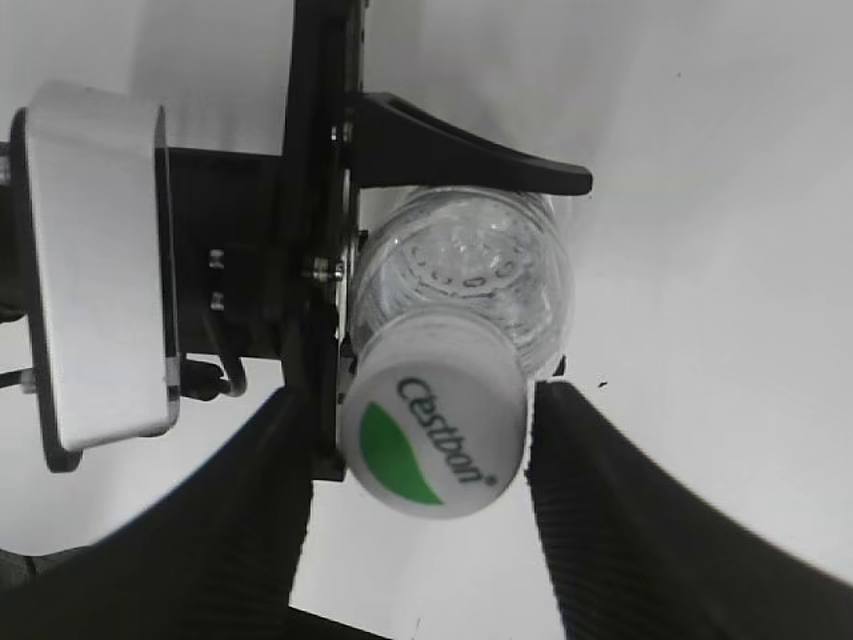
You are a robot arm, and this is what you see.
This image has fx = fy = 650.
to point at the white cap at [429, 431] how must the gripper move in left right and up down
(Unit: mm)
Right by 1 mm, up by 10 mm.
